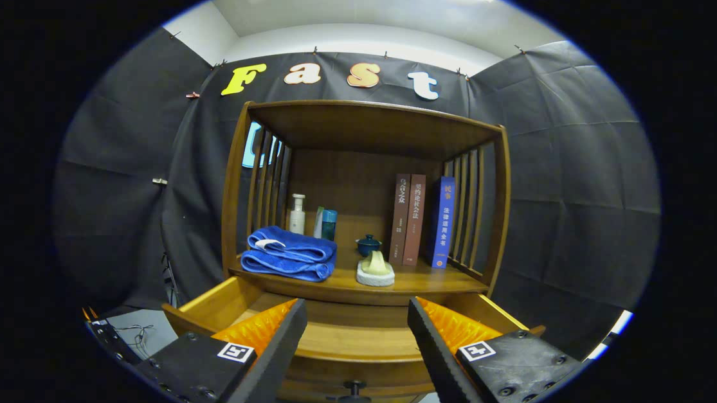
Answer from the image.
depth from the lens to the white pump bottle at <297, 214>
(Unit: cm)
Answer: 55.4 centimetres.
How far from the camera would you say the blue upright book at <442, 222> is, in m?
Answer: 0.497 metres.
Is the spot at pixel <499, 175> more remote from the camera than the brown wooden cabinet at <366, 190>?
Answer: No.
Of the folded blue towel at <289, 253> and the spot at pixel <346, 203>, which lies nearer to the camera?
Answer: The folded blue towel at <289, 253>.
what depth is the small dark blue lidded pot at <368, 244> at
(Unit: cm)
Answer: 55.8 centimetres.
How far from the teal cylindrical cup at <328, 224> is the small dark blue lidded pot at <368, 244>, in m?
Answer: 0.123 metres.
